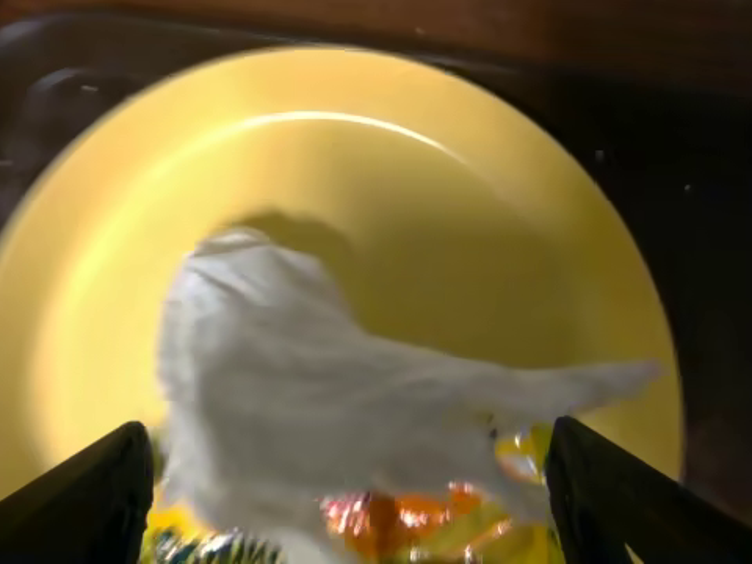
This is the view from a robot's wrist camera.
Side of the yellow-green wrapper at (390, 525) the gripper is on (as seen in the image): left
In order to be centred horizontally, the plate at (79, 282) would have to be shifted to the right.
Vertical direction in the photo, the plate at (79, 282) to the yellow-green wrapper at (390, 525): down.
